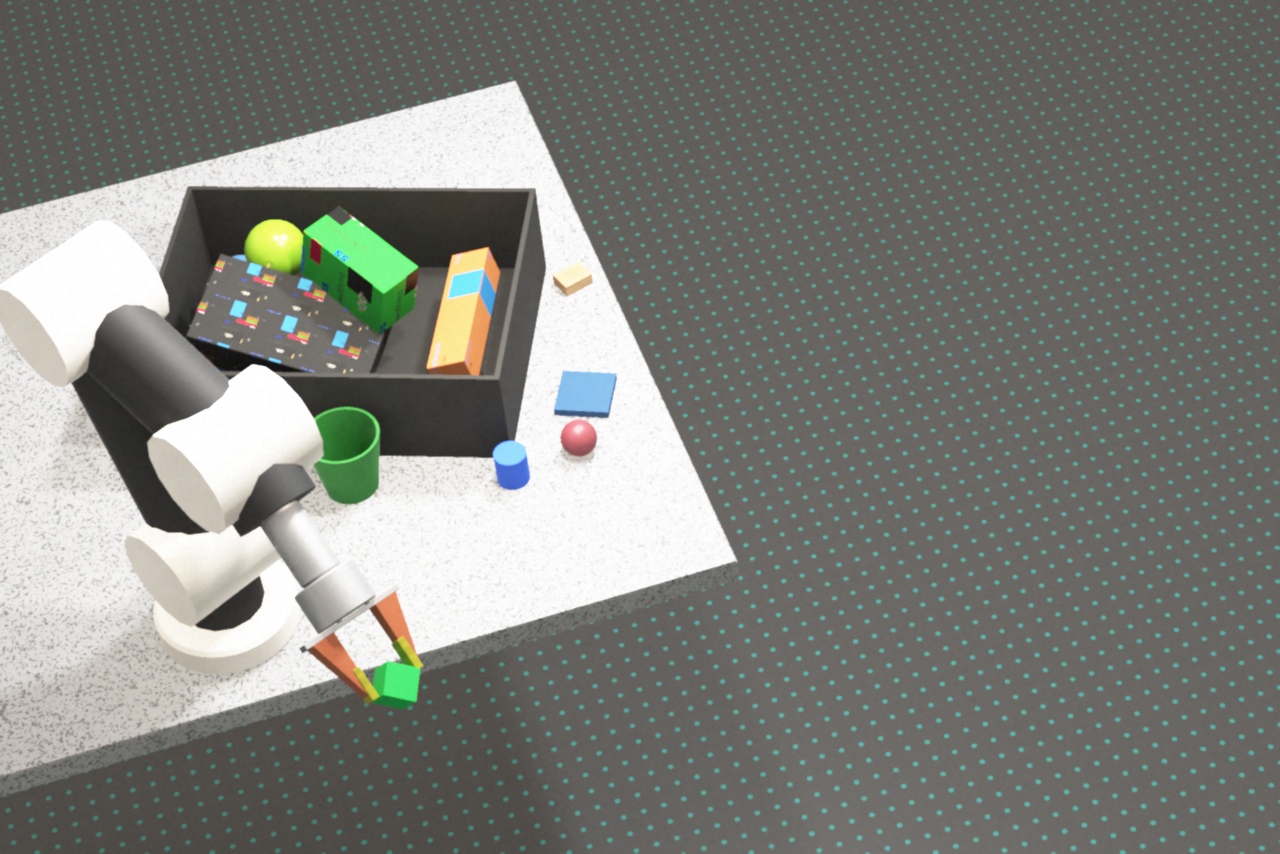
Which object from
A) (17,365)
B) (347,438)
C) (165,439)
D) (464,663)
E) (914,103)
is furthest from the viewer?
(914,103)

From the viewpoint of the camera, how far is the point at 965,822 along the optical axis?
10.627 ft

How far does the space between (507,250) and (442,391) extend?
0.995ft

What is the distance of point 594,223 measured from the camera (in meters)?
4.082

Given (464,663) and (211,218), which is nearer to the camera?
(211,218)

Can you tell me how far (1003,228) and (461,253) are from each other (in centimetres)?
132.7

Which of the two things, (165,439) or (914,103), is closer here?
(165,439)

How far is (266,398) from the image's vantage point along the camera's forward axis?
2.337m

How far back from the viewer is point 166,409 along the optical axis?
2.332 meters

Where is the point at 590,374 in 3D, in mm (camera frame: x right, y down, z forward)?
(-54, -58, 2798)

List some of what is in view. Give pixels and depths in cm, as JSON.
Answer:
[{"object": "cylinder", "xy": [511, 465], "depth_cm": 267.2}]

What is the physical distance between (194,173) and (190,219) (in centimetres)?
22.4

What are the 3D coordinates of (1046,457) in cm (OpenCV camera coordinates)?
(58.2, 4.4, 365.9)

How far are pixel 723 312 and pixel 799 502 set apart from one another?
411mm

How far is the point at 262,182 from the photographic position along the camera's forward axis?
10.107 ft

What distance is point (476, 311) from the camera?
2779 millimetres

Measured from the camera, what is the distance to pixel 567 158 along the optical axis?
419.8 centimetres

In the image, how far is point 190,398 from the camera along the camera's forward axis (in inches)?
91.75
